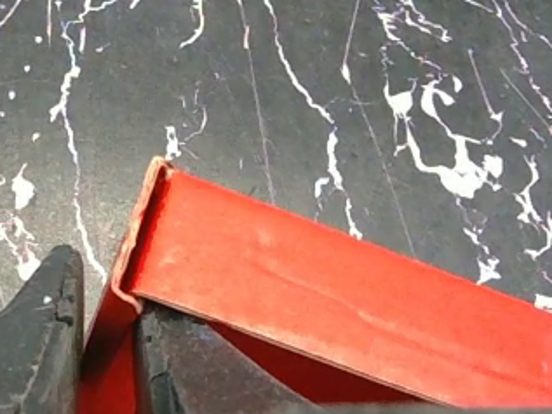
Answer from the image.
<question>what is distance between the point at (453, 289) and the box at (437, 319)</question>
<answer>0.007 m.</answer>
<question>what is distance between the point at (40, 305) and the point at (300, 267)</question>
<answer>0.040 m.</answer>
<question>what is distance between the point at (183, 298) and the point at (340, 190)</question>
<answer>0.128 m.</answer>
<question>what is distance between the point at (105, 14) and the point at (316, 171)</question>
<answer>0.080 m.</answer>
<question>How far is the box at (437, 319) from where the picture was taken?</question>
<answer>0.118 m.</answer>
